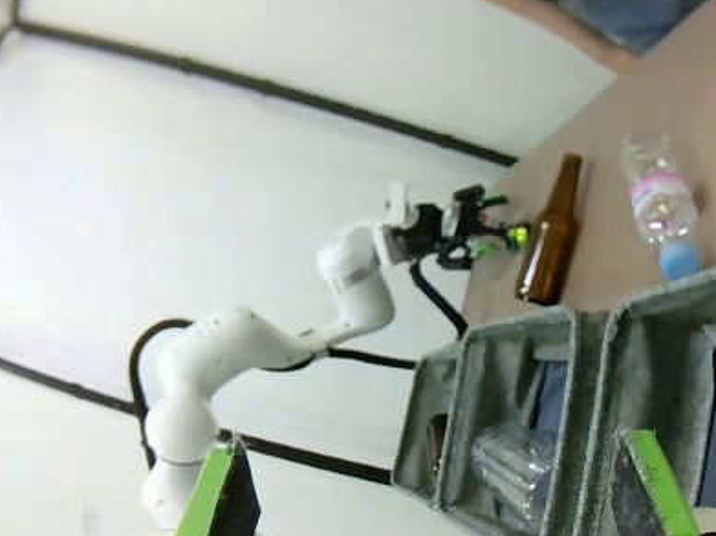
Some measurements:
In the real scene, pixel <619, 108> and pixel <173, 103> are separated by 52.4 inches, point to point.
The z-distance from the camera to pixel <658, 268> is 22.7 inches.
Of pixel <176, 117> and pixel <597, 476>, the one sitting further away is pixel <176, 117>.
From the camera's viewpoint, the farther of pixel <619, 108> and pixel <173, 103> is pixel <173, 103>.
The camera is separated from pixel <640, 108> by 27.4 inches.
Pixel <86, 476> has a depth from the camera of 60.3 inches.
